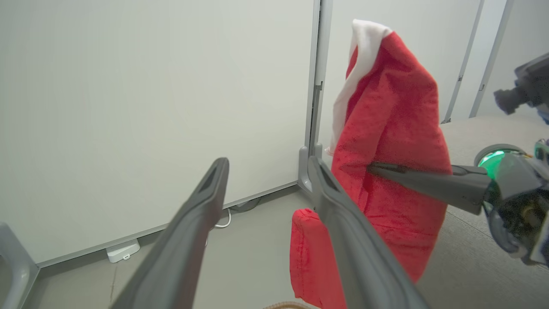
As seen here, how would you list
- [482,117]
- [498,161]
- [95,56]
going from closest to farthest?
[498,161], [95,56], [482,117]

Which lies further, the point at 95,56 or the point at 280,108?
the point at 280,108

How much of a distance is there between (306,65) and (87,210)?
82.2 centimetres

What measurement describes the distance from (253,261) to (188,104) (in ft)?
1.742

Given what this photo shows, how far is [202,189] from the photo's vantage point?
8.5 cm

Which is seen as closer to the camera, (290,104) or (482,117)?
(290,104)

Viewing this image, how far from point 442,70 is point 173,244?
149.5 centimetres

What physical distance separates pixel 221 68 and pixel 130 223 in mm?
568

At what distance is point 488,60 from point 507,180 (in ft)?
4.891

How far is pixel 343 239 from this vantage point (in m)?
0.061

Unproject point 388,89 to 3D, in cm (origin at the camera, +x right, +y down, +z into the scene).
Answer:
(7.4, -3.8, 13.5)

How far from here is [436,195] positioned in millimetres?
146

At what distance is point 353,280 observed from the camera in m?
0.052

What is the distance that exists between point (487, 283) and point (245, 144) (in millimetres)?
666

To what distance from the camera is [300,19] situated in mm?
676

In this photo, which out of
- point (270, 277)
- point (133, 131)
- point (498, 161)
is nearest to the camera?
point (498, 161)

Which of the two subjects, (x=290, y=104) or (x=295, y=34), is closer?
(x=295, y=34)

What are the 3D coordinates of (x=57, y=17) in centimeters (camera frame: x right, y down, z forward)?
(-46.2, -27.7, 41.3)

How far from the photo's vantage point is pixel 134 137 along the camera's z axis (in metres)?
0.572

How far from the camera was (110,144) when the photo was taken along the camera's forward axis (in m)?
0.551

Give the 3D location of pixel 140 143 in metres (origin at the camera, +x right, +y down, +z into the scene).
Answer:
(-0.380, -0.013, 0.584)

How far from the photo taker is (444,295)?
1.225ft

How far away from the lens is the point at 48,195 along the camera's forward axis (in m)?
0.519
